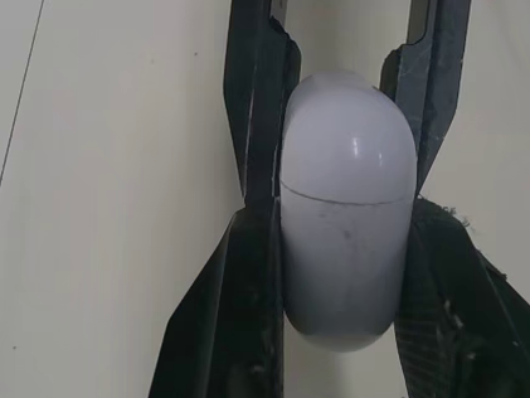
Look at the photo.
For this image, determine the depth of the earbud case.
Answer: 0.071 m.
For a 0.008 m opening, is the earbud case narrow enough? Write 1 for yes and 0 for no.
Answer: 0
Can u tell how long the earbud case is
Answer: 0.046 m.
